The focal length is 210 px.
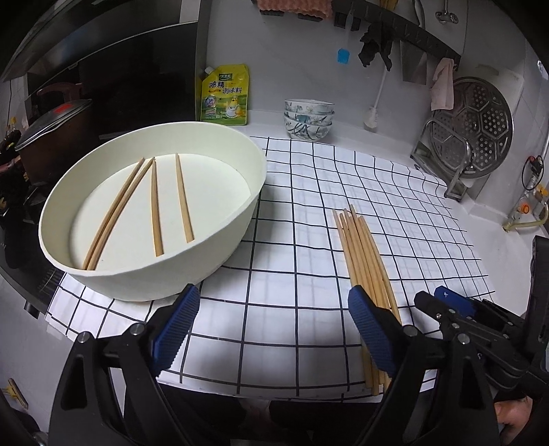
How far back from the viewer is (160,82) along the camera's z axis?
372mm

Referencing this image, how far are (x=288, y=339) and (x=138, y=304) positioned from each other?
0.148 metres

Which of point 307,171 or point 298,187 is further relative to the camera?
point 307,171

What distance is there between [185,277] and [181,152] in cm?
25.7

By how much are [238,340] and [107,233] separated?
189 mm

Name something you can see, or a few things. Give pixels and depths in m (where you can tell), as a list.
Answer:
- yellow seasoning pouch [225, 96]: 0.462 m
- rack [470, 134]
- dark pot [51, 137]
- cream round bowl [220, 237]: 0.152 m

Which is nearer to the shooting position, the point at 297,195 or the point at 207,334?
the point at 207,334

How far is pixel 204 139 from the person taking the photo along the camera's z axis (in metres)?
0.304

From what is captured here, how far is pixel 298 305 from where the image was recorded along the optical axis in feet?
0.637

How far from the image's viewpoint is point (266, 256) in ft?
0.756

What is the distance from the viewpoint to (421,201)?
1.215 feet

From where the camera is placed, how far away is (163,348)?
65 millimetres

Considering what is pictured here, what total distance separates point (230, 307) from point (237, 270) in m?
0.042

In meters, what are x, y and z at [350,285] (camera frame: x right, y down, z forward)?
(0.085, 0.061, 0.217)

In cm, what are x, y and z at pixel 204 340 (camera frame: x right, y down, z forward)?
(-6.0, 9.6, 15.6)

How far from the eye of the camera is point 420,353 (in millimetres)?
53

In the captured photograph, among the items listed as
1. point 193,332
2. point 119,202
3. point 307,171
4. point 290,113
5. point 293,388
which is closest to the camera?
point 293,388

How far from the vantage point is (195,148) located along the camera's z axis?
0.317 meters
